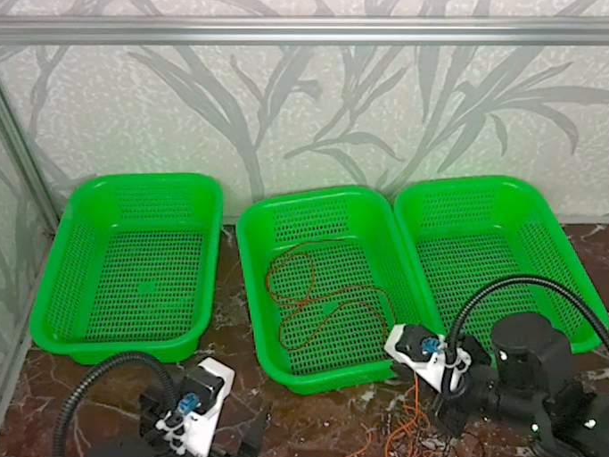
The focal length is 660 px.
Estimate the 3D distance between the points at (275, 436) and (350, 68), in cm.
58.2
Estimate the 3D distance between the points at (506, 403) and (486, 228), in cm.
60.4
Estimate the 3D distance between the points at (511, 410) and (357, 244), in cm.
59.2
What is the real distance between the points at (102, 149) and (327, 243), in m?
0.429
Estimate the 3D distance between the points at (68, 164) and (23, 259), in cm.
19.1
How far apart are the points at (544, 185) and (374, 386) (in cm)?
51.7
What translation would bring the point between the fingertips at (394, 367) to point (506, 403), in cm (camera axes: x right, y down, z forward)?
10.2, 2.0, -12.6
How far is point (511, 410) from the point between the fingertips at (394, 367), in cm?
16.9
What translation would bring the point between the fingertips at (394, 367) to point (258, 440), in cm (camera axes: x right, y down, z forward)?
-14.6, 5.3, -14.0
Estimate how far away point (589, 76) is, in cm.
105.6
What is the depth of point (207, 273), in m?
1.038
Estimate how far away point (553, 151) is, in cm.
116.9
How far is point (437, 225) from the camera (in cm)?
120.6
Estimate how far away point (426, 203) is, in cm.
117.4
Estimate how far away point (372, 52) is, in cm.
102.3
